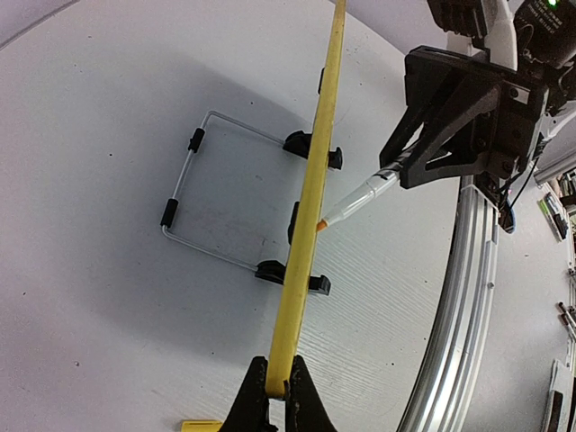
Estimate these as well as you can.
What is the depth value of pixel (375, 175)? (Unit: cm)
15.0 cm
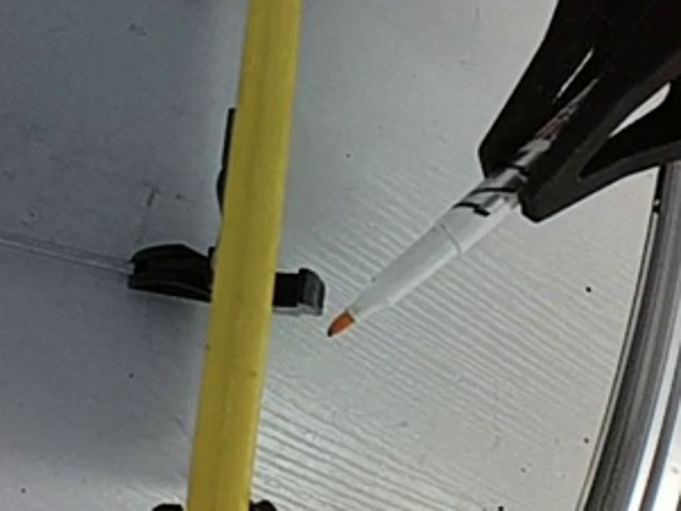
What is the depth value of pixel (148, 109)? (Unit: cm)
29.5 cm
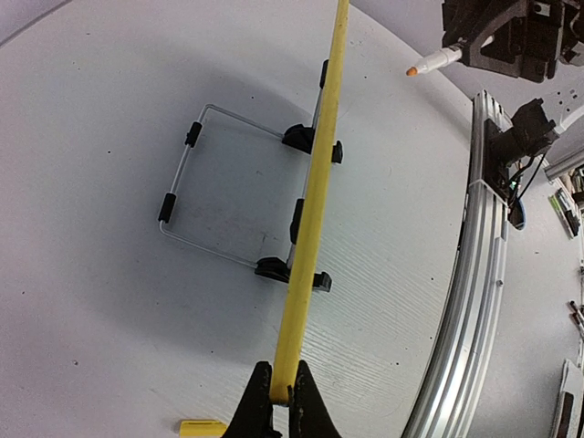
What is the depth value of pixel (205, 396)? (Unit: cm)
23.4 cm
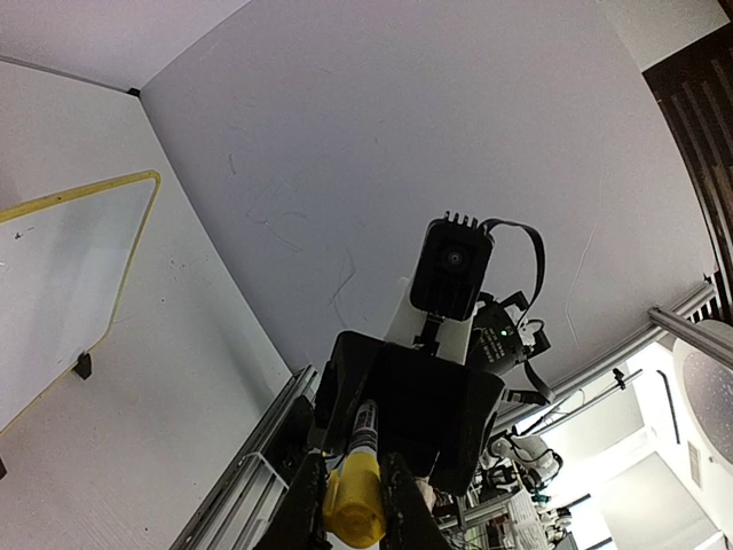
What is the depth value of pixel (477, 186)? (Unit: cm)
70.4 cm
